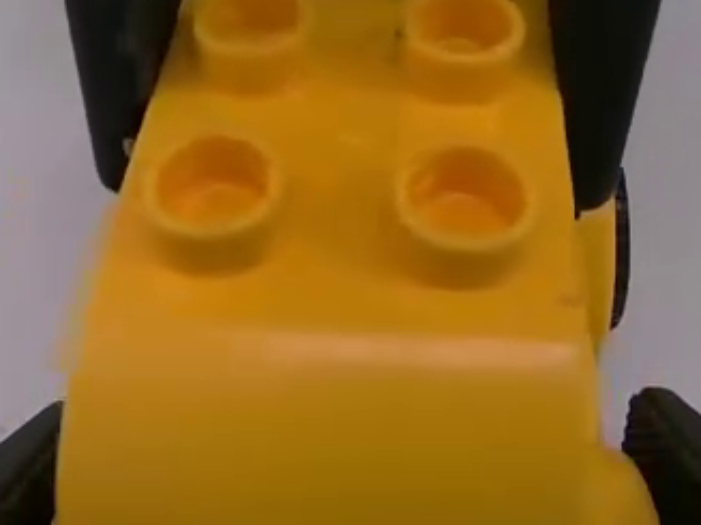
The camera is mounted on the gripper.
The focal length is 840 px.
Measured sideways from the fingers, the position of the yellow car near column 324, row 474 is 0.2 centimetres left.
